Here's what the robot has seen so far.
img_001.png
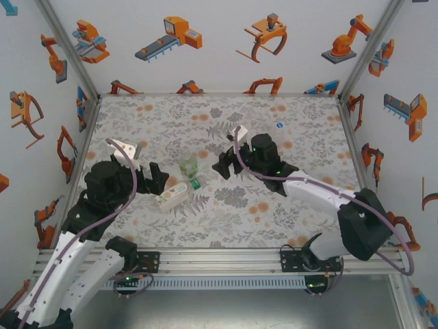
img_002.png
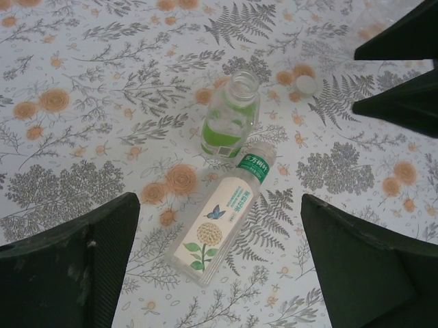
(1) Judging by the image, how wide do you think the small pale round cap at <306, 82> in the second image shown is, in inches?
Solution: 1.5
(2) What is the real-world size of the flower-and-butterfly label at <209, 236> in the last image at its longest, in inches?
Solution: 4.6
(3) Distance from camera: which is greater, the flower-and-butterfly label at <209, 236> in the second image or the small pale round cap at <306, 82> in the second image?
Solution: small pale round cap
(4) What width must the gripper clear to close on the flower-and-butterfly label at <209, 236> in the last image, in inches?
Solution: 1.6
